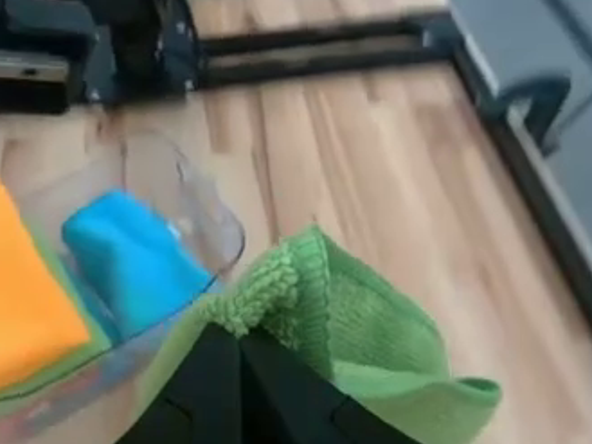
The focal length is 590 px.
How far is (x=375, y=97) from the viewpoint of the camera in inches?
27.52

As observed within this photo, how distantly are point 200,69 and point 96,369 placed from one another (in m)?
0.394

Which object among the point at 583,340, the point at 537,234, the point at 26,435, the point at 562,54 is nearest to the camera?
the point at 26,435

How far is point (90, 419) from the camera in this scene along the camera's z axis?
1.466 ft

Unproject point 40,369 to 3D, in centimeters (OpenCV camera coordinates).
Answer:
(-17.5, 10.2, 37.4)

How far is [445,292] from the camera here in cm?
55.2

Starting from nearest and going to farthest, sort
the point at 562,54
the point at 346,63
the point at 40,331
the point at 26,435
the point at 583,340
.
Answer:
the point at 40,331 → the point at 26,435 → the point at 583,340 → the point at 346,63 → the point at 562,54

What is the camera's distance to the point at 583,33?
2156 millimetres

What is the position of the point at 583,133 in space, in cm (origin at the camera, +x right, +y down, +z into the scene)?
(81.4, -25.2, 187.2)

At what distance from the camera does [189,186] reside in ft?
1.962

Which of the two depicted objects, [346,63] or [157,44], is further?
[346,63]

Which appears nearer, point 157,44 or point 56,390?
point 56,390

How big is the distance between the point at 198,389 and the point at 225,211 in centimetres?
51.2

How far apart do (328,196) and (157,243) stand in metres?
0.188

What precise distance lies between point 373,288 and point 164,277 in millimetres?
365

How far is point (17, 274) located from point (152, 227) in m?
0.148

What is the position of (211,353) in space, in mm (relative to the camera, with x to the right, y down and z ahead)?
(-13, 20, 89)

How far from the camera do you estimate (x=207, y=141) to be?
641 mm

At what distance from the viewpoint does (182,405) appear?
0.070 m

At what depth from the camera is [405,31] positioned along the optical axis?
2.471 ft

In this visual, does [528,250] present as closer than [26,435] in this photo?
No

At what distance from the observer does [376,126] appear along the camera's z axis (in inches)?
26.44

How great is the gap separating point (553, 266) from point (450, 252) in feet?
0.291
